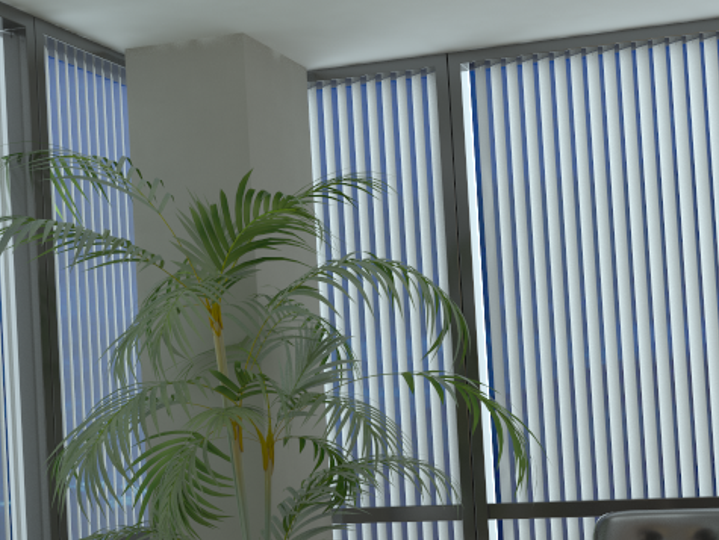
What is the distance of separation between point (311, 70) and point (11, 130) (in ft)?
5.99

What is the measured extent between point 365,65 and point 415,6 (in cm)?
102

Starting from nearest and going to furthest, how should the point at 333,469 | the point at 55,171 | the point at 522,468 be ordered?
the point at 333,469 → the point at 522,468 → the point at 55,171

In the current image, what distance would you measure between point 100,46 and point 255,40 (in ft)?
2.32

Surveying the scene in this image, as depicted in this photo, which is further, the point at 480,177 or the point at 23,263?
the point at 480,177

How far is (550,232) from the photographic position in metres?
6.62

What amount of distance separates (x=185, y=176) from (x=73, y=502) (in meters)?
1.56

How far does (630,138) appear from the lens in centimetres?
651

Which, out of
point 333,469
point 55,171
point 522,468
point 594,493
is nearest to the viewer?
point 333,469

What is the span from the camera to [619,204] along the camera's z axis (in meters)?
6.50

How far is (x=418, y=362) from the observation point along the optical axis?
267 inches

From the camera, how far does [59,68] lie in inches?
244

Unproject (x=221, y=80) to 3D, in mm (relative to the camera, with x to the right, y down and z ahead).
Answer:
(-626, -862, 6179)

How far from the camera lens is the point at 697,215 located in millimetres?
6422

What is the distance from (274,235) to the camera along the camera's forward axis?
6314 millimetres

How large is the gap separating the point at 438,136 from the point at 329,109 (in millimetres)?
616

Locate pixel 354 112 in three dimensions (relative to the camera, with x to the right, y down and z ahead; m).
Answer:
(-0.02, -0.82, 7.00)

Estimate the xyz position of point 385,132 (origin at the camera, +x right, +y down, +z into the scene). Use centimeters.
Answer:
(14, -71, 694)

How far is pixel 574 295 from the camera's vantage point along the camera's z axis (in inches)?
258

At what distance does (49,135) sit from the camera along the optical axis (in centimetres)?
594

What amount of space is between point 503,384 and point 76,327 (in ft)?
6.84

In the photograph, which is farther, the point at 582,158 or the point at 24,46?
the point at 582,158

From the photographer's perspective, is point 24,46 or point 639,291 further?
point 639,291
